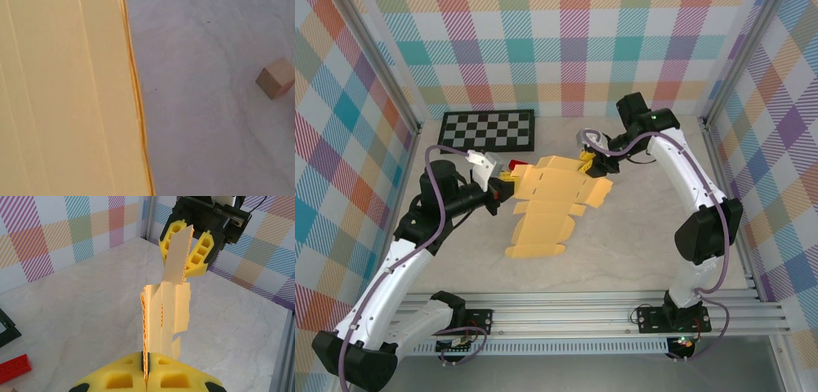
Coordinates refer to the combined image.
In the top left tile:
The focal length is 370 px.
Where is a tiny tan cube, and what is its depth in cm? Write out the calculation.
Pixel: (277, 78)
Edge pixels: (263, 91), (291, 64)
Size in pixels = √((291 - 263)² + (91 - 64)²) = 39 px
Real size ≈ 4.2 cm
Depth = focal length × real size / size in pixels = 370 × 4.2 / 39 = 39.8 cm
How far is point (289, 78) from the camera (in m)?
0.407
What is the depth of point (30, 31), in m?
0.163
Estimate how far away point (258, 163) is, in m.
0.392
